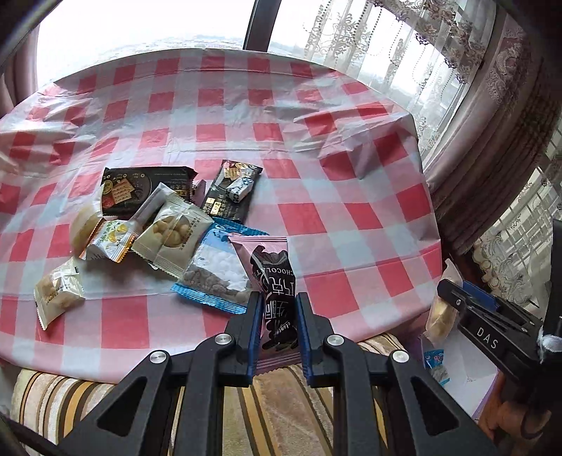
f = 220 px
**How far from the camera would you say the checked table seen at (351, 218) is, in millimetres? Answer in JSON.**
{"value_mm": 317}

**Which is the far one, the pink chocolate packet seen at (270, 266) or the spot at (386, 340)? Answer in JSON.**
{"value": "spot at (386, 340)"}

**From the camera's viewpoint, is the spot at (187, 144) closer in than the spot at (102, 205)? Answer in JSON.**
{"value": false}

